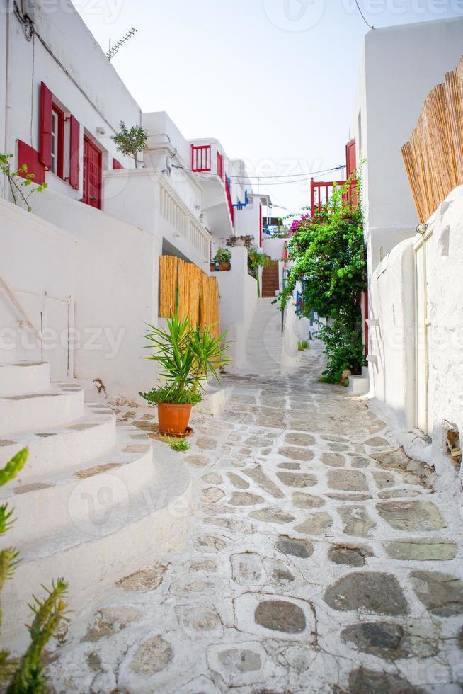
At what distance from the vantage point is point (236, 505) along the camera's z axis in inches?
140

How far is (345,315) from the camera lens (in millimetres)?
9031

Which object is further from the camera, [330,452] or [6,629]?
[330,452]

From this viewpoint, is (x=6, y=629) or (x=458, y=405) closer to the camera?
(x=6, y=629)

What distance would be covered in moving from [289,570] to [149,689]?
1.11 metres

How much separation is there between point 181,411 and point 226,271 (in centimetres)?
783

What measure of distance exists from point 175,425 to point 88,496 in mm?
2092

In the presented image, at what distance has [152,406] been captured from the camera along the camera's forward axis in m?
6.04

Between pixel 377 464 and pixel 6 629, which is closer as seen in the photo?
pixel 6 629

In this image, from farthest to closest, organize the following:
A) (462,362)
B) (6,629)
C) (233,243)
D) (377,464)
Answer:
(233,243) > (377,464) > (462,362) > (6,629)

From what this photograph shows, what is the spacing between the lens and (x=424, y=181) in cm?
420

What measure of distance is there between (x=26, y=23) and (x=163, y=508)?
689 centimetres

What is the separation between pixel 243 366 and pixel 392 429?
6.48 metres

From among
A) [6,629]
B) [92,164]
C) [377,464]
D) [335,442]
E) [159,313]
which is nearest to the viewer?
[6,629]

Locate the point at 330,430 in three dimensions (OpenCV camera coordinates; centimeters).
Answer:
(132, 110, 575)

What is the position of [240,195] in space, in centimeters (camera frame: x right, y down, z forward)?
(42, -725, 2083)

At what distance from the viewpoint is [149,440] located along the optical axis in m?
3.87

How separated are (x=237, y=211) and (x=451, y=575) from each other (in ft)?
65.6

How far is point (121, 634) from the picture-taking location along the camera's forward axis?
82.3 inches

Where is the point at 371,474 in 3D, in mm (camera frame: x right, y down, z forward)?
(1353, 1229, 4203)

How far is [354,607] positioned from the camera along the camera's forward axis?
2312 mm

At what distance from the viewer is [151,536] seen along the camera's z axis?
8.97 ft

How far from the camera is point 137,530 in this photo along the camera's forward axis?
2643mm
